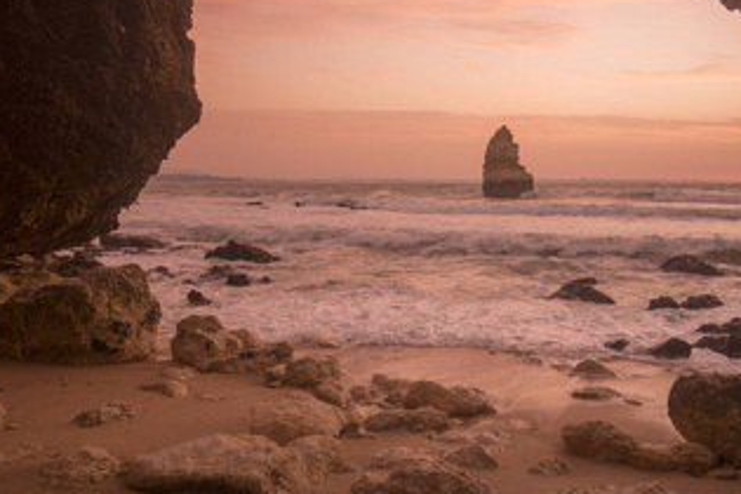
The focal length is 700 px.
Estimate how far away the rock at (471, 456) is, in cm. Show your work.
Opposite edges: (445, 456), (496, 456)
True size ≈ 33.1 cm
Size in pixels = 496 − 445 = 51 px
Depth = focal length × true size / size in pixels = 700 × 33.1 / 51 = 454.3 cm
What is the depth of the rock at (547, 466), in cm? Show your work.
Opposite edges: (527, 468), (570, 466)
True size ≈ 27.9 cm
Size in pixels = √((570 − 527)² + (468 − 466)²) = 43 px
Depth = focal length × true size / size in pixels = 700 × 27.9 / 43 = 454.2 cm
